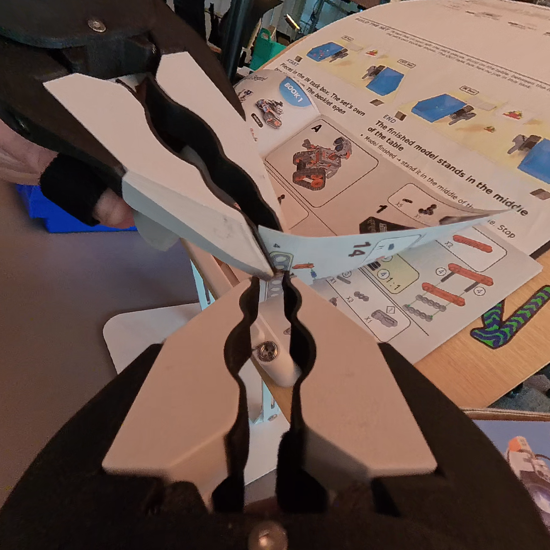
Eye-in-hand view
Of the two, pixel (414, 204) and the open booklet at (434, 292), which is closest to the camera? The open booklet at (434, 292).
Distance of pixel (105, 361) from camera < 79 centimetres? Yes.
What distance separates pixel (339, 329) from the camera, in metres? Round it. 0.10 metres.
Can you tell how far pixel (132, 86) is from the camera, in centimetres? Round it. 16 centimetres.
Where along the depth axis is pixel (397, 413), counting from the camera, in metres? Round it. 0.07 metres.
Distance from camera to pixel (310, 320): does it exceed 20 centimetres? No.
